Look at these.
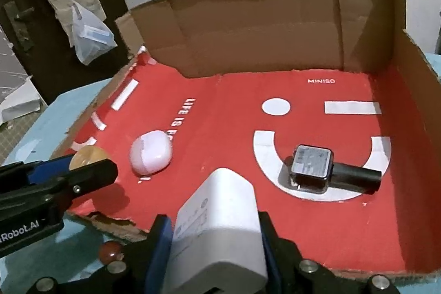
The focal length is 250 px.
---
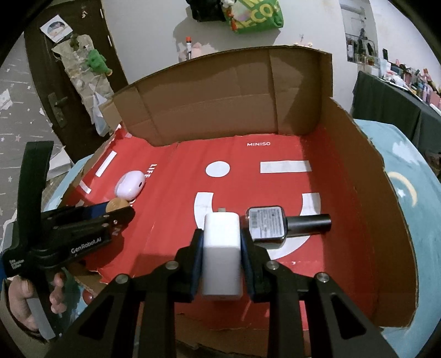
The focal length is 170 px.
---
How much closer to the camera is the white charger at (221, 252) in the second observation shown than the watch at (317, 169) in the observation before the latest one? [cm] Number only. 8.2
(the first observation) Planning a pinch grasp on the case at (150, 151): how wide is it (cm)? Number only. 4.7
